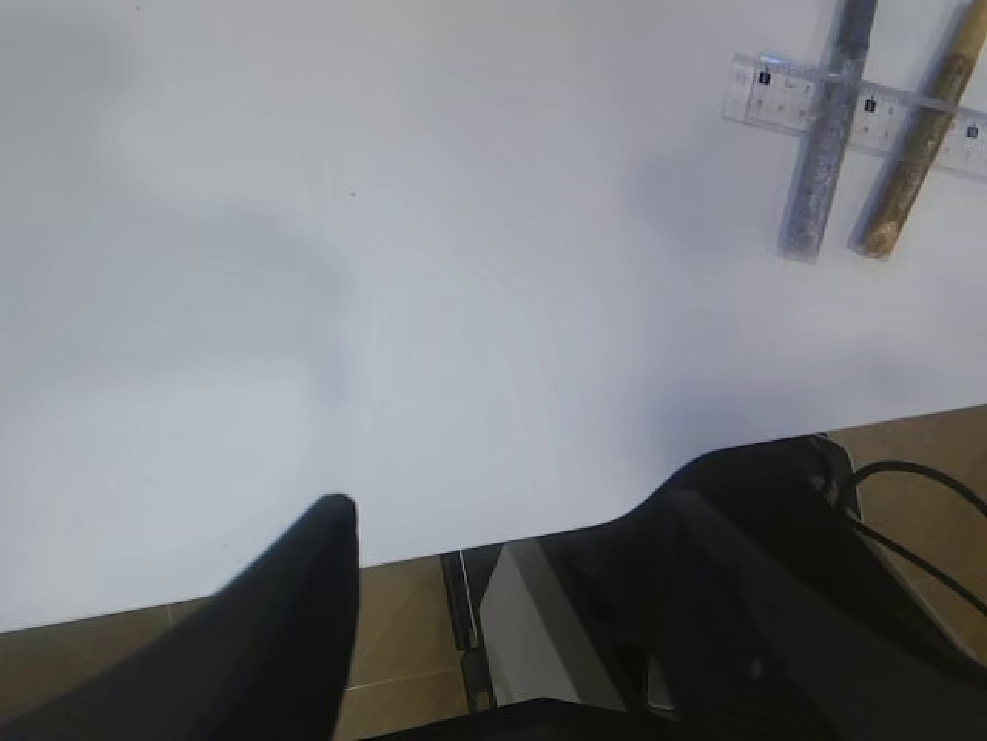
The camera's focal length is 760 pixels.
To line the gripper up with the ruler seen at (862,115), it should move 0.16 metres to the right and 0.05 metres up.
